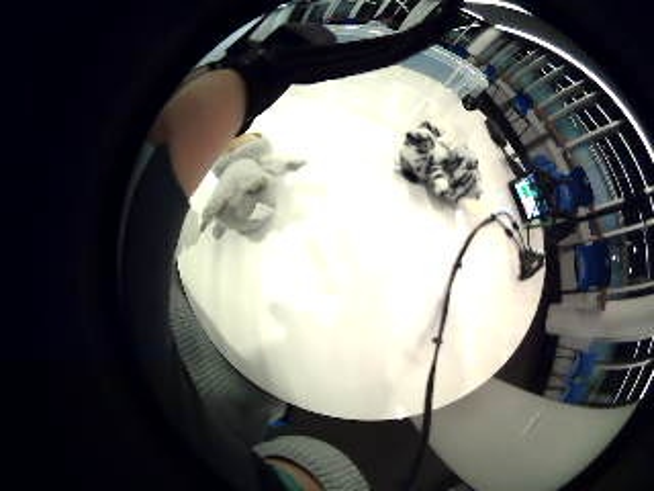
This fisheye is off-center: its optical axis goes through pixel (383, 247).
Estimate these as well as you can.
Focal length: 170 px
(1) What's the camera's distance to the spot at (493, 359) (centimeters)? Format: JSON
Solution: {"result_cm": 24.5}
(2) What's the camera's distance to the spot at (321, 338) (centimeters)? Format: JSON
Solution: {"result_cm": 17.5}
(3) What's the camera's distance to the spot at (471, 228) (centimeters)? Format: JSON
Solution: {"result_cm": 28.9}
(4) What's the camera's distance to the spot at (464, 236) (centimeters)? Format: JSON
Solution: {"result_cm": 28.0}
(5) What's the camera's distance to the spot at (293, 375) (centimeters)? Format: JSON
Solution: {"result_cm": 15.0}
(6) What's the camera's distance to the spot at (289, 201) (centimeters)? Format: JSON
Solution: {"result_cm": 19.8}
